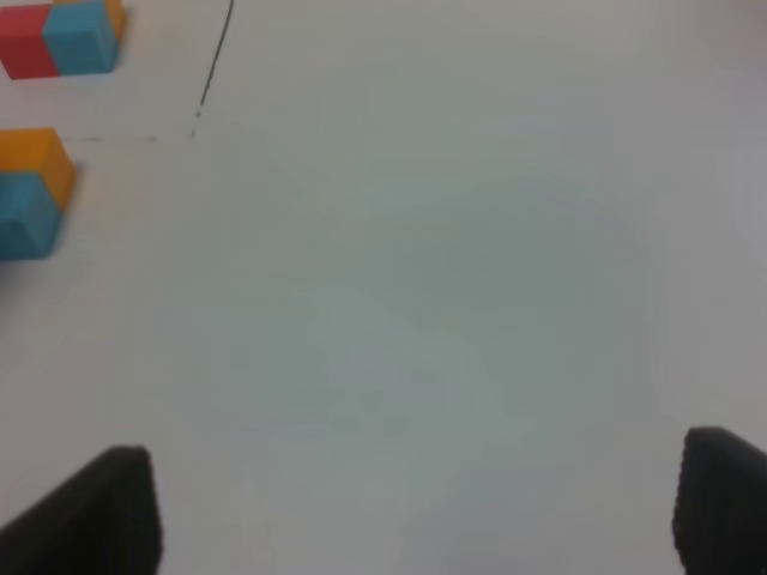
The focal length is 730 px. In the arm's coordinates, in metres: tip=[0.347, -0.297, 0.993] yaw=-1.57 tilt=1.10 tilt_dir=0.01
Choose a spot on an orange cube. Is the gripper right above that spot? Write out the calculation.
Orange cube: at (35, 155)
Going straight down, the gripper lands: below the picture
Error right in the picture ≈ -0.198 m
Error up in the picture ≈ 0.280 m
Picture right, in the arm's axes = (cos(yaw), sin(yaw)) = (cos(-1.57), sin(-1.57)) = (0.001, -1.000)
Picture up, in the arm's axes = (-sin(yaw), cos(yaw)) = (1.000, 0.001)
Move = error right · picture right + error up · picture up = -0.198 · (0.001, -1.000) + 0.280 · (1.000, 0.001) = (0.280, 0.198) m
New position = tip + move = (0.347, -0.297) + (0.280, 0.198) = (0.627, -0.099) m
Distance to move = √(0.280² + 0.198²) = 0.343 m
Lined up (within 0.02 m)? 0.343 ≥ 0.02, so no
